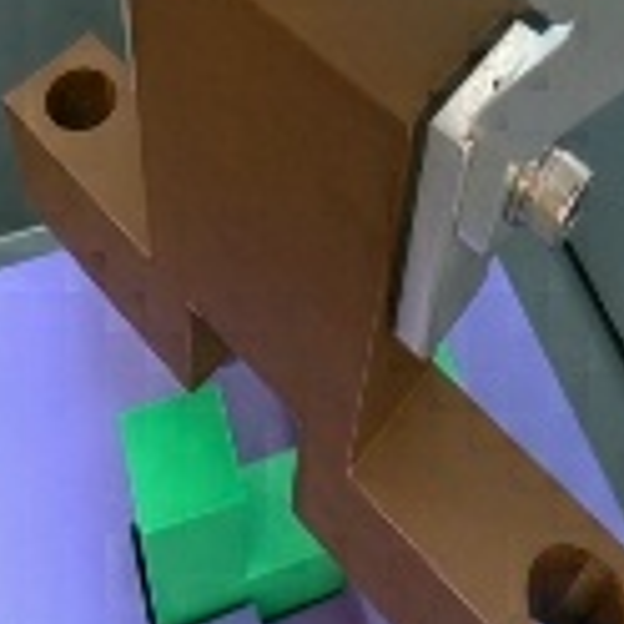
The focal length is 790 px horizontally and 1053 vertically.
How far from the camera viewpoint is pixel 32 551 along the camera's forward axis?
25.8 centimetres

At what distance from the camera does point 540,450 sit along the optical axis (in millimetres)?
295

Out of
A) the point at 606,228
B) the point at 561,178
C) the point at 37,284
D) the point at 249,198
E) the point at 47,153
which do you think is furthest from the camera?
the point at 606,228

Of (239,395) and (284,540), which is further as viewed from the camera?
(239,395)

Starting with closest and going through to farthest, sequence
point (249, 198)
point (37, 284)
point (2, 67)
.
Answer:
point (249, 198) < point (37, 284) < point (2, 67)

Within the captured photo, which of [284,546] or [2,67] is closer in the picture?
[284,546]

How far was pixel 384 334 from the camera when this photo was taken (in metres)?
0.140

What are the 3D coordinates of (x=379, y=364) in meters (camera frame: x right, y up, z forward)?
(0.012, -0.007, 0.146)

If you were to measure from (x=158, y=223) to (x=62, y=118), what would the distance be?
62 millimetres

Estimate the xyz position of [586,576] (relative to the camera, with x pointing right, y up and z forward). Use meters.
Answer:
(0.057, -0.041, 0.166)

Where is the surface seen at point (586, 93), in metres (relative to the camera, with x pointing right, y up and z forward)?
(0.034, 0.020, 0.100)

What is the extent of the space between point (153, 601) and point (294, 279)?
12.6 cm

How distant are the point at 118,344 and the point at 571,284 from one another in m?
0.229

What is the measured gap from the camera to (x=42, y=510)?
0.867 ft

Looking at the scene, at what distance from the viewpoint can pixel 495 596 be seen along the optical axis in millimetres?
154

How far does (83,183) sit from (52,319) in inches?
4.63

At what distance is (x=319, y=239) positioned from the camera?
13.2cm

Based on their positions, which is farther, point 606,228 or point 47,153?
point 606,228

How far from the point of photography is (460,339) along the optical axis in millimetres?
313

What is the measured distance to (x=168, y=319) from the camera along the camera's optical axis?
0.635 feet

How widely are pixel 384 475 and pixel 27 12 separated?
0.258m

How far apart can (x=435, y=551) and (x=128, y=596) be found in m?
0.133

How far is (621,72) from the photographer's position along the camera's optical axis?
9.7 centimetres
